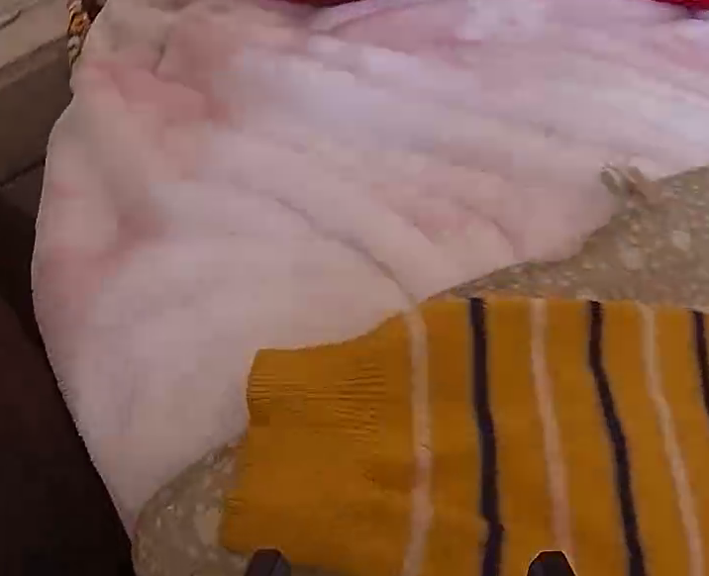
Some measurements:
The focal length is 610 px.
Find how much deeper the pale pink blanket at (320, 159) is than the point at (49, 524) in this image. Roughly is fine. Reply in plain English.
The distance from the camera to the pale pink blanket at (320, 159) exceeds that to the point at (49, 524) by 7cm.
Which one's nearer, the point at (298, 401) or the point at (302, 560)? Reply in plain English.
Between the point at (298, 401) and the point at (302, 560), the one more in the foreground is the point at (302, 560).
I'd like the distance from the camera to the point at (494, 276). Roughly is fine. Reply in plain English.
Relative to the camera, the point at (494, 276) sits at a depth of 22cm.
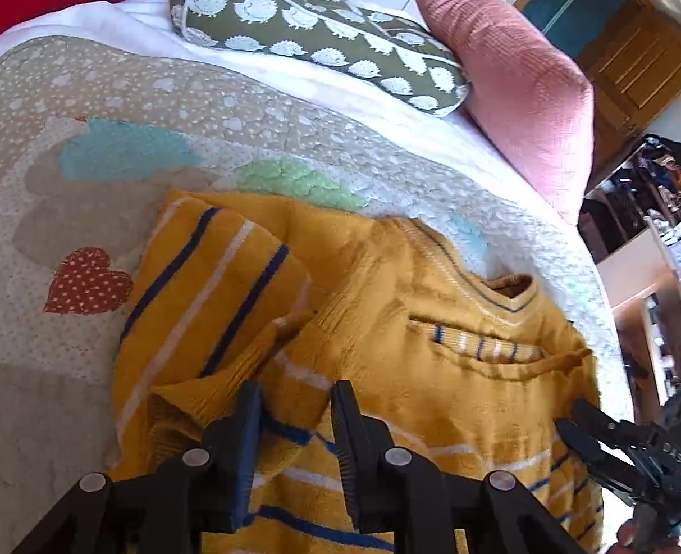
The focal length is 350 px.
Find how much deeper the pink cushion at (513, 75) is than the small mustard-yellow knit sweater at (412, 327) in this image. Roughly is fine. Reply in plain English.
The distance from the camera to the pink cushion at (513, 75) exceeds that to the small mustard-yellow knit sweater at (412, 327) by 12cm.
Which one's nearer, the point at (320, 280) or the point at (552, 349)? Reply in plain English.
Between the point at (320, 280) and the point at (552, 349), the one more in the foreground is the point at (320, 280).
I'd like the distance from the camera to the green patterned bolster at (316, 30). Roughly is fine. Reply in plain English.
Relative to the camera, the green patterned bolster at (316, 30) sits at a depth of 31cm.
